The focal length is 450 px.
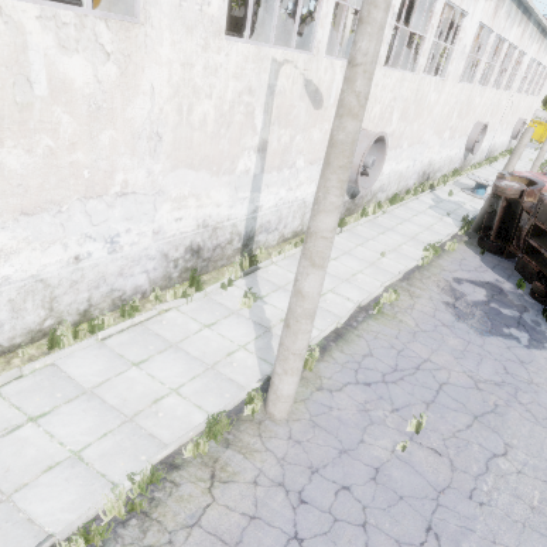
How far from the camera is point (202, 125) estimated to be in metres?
10.4

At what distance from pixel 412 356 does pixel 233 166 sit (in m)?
6.43

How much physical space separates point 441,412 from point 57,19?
30.7ft

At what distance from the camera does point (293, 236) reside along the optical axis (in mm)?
15813

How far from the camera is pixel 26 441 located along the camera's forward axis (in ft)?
22.6

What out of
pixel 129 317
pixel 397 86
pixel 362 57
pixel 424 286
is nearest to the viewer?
pixel 362 57

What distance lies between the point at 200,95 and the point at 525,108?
149 feet

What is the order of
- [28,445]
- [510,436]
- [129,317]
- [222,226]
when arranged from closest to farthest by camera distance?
[28,445] < [510,436] < [129,317] < [222,226]

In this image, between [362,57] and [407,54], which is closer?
[362,57]

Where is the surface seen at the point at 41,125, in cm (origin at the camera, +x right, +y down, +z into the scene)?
(-347, -217, 767)

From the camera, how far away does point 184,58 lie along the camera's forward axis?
370 inches

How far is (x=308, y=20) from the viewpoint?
2304 inches

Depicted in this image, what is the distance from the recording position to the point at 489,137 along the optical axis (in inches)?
1443

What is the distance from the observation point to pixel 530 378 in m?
10.7

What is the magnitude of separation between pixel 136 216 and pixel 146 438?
15.2 feet

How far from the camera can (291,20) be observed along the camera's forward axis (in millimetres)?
41131

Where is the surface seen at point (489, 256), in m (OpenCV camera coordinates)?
(8.97, -0.66, 18.22)

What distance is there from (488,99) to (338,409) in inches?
1157

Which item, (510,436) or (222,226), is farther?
(222,226)

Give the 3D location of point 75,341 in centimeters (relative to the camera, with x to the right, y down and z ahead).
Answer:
(-384, 139, 917)

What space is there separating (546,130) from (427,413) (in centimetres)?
6772

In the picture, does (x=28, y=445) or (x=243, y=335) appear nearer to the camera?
(x=28, y=445)

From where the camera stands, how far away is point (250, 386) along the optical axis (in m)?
8.57
